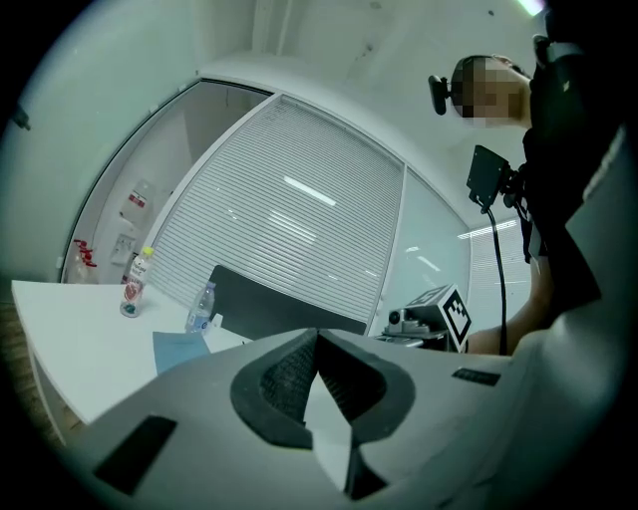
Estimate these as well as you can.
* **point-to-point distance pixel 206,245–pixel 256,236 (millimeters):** 249
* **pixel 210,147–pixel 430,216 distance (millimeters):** 1740
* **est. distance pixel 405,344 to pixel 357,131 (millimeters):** 1468
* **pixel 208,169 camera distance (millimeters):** 674
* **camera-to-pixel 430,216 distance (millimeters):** 1157
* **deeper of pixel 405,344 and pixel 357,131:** pixel 357,131
